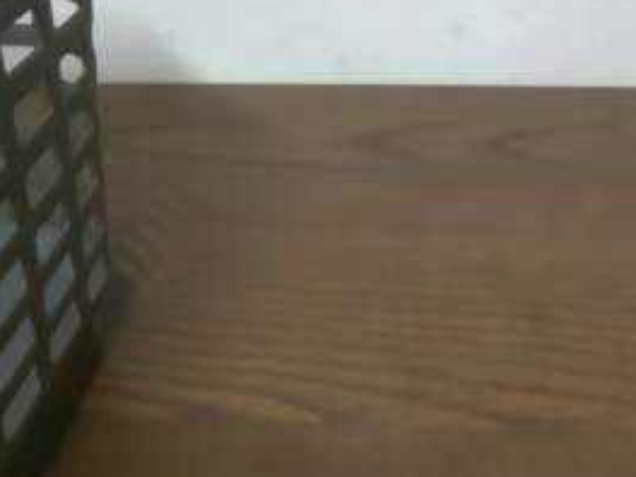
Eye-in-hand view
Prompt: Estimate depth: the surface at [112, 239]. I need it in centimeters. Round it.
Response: around 44 centimeters

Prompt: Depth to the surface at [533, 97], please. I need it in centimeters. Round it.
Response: around 55 centimeters

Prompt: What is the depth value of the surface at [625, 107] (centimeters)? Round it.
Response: around 54 centimeters

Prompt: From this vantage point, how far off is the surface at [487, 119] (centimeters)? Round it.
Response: around 53 centimeters

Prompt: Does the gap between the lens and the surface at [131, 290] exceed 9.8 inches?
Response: yes

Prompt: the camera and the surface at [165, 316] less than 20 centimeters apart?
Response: no

